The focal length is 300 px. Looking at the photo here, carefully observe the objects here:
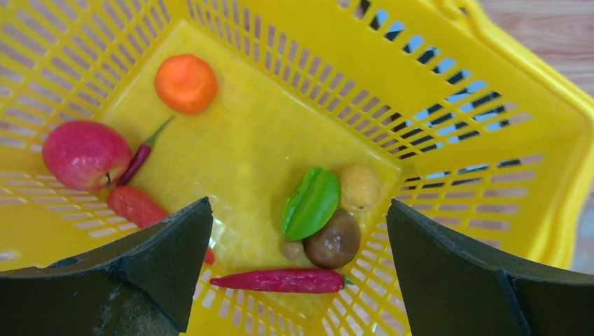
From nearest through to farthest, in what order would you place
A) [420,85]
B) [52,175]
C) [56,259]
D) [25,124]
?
[56,259], [420,85], [25,124], [52,175]

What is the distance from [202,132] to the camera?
39.8 cm

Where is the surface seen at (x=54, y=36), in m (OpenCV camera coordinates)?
(-0.237, -0.128, 0.286)

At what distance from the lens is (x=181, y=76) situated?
350 mm

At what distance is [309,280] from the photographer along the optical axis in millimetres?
370

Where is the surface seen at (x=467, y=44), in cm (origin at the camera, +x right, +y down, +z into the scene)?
(11.9, -9.1, 21.5)

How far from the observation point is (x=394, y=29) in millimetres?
249

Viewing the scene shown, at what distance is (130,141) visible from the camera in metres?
0.384

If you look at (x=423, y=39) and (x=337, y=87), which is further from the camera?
(x=337, y=87)

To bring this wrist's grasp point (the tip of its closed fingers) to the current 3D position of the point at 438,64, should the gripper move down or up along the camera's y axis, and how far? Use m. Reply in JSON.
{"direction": "up", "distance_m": 0.107}

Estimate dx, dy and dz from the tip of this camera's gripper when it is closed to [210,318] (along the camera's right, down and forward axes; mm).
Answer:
(-79, 113, 115)

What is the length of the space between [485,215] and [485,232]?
0.017 m

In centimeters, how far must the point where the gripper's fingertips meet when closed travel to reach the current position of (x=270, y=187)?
25.8

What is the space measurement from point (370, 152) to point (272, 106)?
0.498ft

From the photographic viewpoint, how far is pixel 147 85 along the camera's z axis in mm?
395

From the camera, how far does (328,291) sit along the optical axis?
372 millimetres

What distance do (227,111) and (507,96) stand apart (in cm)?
31.3

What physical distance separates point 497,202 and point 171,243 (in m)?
0.245

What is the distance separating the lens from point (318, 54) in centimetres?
31.9

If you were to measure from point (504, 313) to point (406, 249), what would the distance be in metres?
0.058

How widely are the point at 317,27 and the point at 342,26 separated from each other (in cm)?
2.9

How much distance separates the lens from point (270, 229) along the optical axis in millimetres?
397

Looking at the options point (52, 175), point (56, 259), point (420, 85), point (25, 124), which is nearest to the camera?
point (56, 259)

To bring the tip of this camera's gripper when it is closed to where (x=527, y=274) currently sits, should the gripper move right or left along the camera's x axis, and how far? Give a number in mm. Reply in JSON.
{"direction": "right", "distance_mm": 51}

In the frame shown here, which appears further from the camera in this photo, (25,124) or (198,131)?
(198,131)

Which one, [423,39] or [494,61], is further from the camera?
[423,39]

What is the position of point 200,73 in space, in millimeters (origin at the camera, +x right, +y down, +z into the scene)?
(-120, -116, 356)
